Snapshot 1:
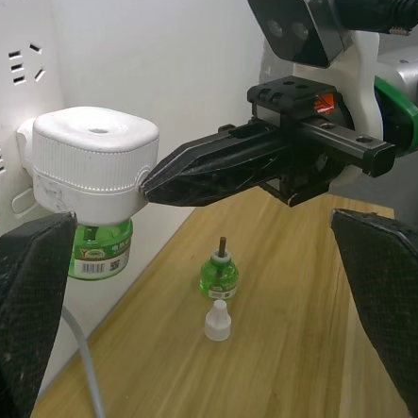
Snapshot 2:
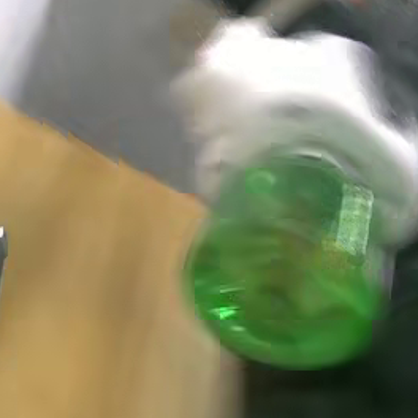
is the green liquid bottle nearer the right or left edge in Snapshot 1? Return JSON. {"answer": "left"}
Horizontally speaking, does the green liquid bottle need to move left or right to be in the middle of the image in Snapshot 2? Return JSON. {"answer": "left"}
